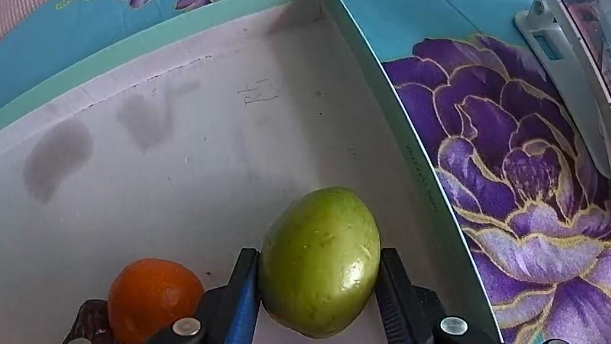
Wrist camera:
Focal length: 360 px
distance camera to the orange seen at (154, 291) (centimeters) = 11
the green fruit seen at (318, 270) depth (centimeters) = 10
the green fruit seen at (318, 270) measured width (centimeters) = 4
